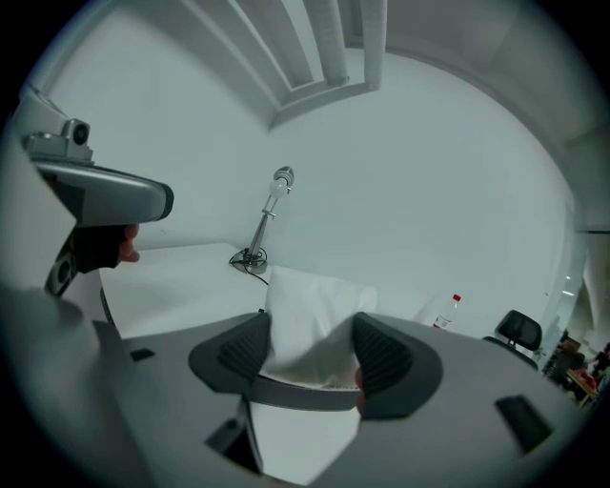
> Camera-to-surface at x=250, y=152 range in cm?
Maybe 67.2cm.
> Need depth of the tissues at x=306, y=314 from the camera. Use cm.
I'd estimate 9.4cm.
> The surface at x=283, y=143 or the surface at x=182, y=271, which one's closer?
That's the surface at x=182, y=271.
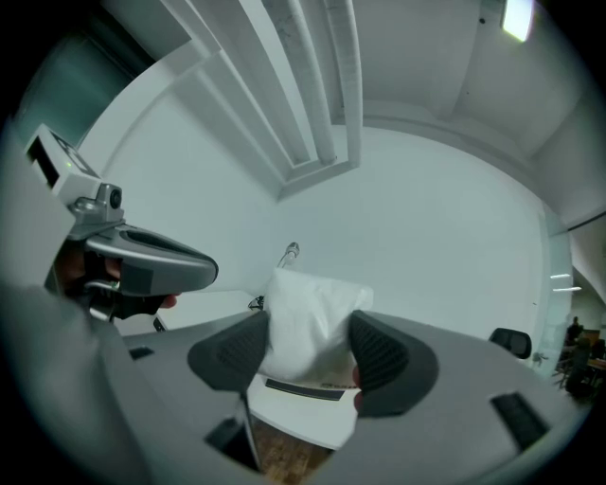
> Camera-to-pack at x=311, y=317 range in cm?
Maybe 9.3cm.
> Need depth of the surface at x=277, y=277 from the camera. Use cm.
I'd estimate 10.7cm.
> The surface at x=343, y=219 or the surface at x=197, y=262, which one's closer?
That's the surface at x=197, y=262.
